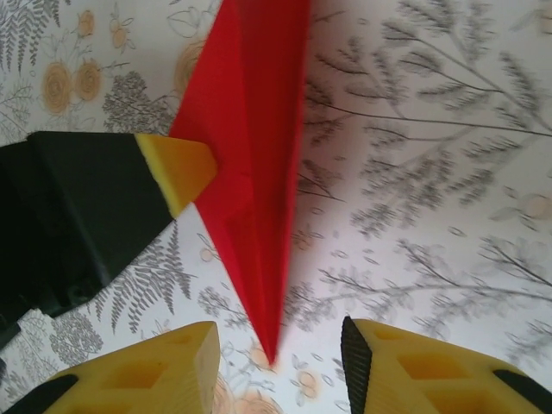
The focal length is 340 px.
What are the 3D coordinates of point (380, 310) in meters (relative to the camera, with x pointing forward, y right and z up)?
(0.153, 0.047, -0.048)

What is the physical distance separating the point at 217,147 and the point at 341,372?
0.124m

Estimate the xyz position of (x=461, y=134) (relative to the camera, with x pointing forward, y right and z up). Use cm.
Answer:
(13.3, 7.2, 2.8)

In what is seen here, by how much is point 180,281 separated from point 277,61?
14.3cm

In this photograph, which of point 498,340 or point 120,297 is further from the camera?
point 120,297

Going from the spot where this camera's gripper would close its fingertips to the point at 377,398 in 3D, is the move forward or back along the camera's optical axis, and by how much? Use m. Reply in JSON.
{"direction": "back", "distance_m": 0.027}

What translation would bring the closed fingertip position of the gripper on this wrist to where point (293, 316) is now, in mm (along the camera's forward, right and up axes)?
(82, 7, -22)

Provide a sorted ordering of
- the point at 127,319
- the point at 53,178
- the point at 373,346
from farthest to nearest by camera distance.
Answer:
the point at 127,319
the point at 53,178
the point at 373,346

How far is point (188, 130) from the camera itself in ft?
0.514

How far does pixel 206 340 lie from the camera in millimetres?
78

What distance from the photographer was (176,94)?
0.202 metres

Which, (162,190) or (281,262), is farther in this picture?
(281,262)

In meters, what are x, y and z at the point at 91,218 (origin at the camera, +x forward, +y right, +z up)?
(0.118, -0.066, -0.004)

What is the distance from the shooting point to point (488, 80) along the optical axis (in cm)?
12.7

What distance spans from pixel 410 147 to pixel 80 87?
236 mm

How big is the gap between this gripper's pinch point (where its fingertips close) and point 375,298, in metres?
0.075

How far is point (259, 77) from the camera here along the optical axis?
0.137 metres

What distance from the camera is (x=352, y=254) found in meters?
0.158

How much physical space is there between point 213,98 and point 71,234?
0.078 metres

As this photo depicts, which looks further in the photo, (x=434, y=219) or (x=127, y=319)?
(x=127, y=319)

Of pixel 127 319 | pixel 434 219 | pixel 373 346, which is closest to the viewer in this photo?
pixel 373 346

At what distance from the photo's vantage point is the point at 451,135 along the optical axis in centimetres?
13.4

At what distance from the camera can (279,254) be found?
0.507ft

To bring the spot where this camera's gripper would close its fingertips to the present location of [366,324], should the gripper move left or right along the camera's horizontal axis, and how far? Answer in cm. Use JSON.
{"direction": "right", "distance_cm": 2.1}

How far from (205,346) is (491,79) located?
0.445 ft

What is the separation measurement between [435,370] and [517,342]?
0.277ft

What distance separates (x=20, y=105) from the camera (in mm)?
289
